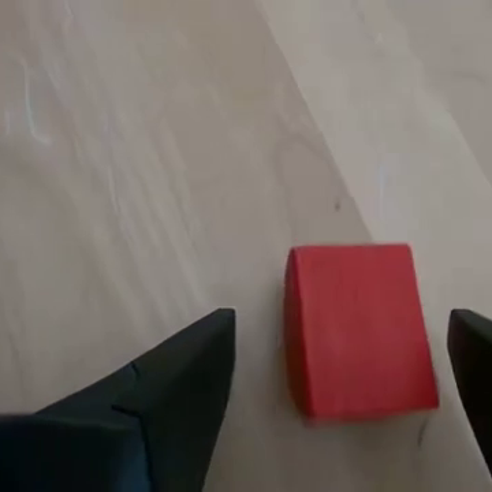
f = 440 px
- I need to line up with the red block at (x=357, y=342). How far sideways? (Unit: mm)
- 2 millimetres to the right.
